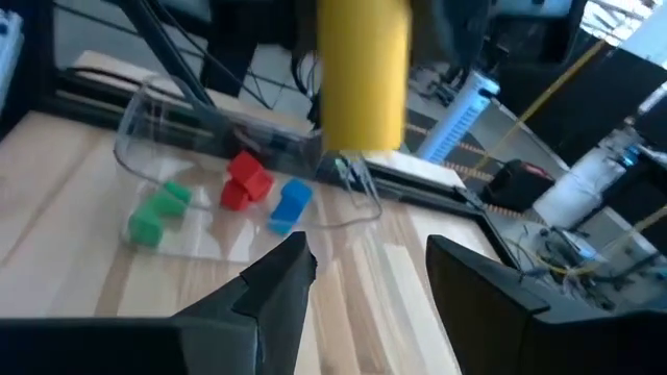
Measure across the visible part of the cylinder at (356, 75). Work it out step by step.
Actual size ≈ 2.7 cm
Edge pixels: (322, 75), (406, 75)
Apparent size = 406 - 322 = 84 px
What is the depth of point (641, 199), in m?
2.673
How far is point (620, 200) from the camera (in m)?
2.788
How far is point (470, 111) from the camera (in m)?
1.841
